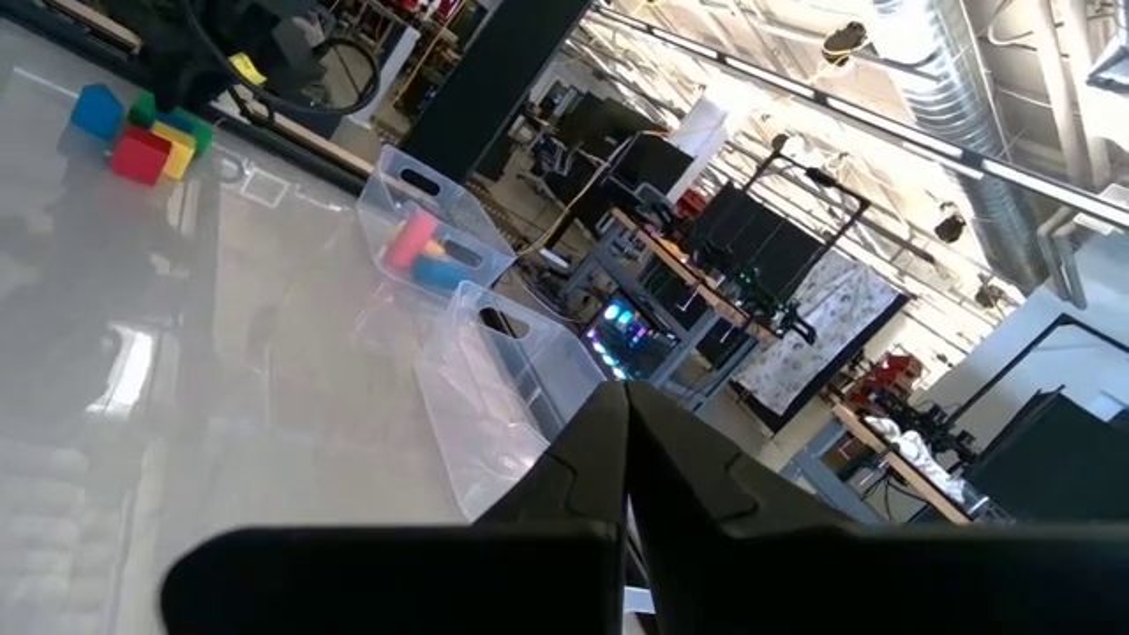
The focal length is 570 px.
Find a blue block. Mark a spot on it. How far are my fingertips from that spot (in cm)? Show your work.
Where the fingertips would meet: pixel (617, 414), depth ≈ 10.9 cm
Blue block: pixel (99, 112), depth ≈ 44.0 cm
Ahead = object depth − fingertip depth = 44.0 − 10.9 = 33.1 cm
Right of the fingertips ≈ -37.2 cm
Down from the fingertips ≈ -17.9 cm
Total distance = √(ahead² + right² + down²) = √(33.1² + (-37.2)² + (-17.9)²) = 52.9 cm
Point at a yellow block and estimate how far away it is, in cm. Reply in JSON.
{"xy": [182, 140], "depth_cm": 45.5}
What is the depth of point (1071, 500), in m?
2.44
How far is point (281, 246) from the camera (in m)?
0.49
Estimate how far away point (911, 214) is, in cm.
498.2
